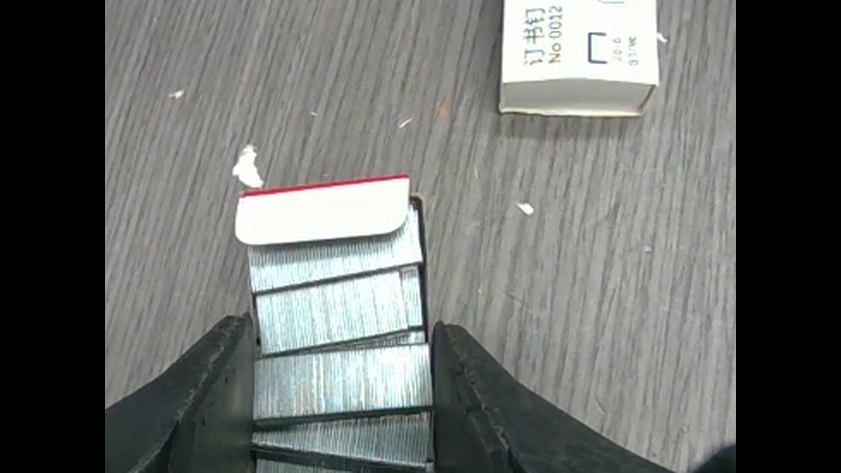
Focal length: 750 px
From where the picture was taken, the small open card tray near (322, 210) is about 0.144m away.
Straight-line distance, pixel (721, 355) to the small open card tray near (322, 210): 0.083m.
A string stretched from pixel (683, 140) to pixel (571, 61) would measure 0.032m.
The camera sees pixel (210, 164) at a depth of 0.170m.
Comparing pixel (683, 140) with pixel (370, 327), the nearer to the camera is pixel (370, 327).
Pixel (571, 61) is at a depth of 0.151m.
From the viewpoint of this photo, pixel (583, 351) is 0.152m away.
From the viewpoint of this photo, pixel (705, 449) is 0.146m away.
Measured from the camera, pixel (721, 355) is 0.151m away.
